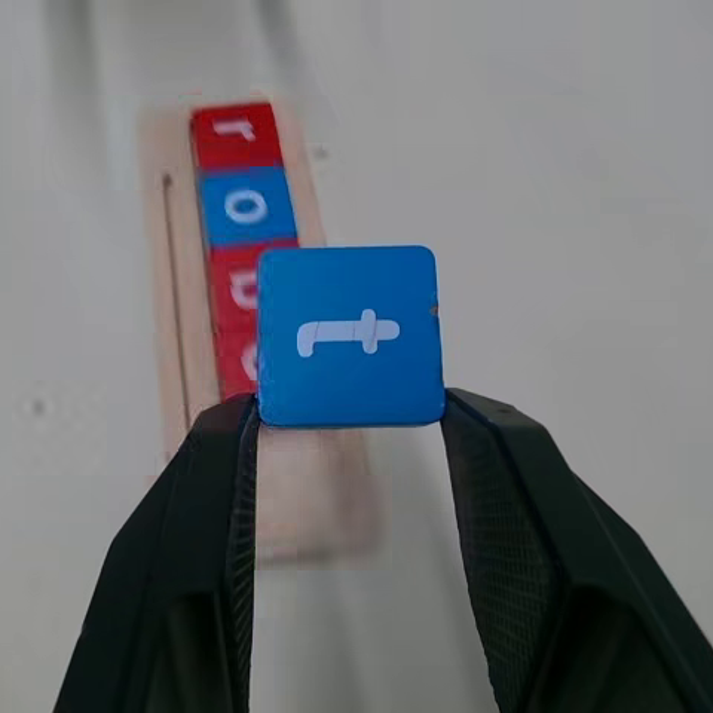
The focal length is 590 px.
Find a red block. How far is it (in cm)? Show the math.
Location: (232, 137)
Edge pixels: (192, 140), (276, 133)
Size in the image = sqrt((276 - 192)**2 + (140 - 133)**2) = 84 px
Actual size ~ 3.2 cm
Distance from the camera = focal length * actual size / size in the image = 590 * 3.2 / 84 = 22.5 cm
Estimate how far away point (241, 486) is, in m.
0.07
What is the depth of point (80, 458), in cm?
18.2
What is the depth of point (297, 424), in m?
0.09
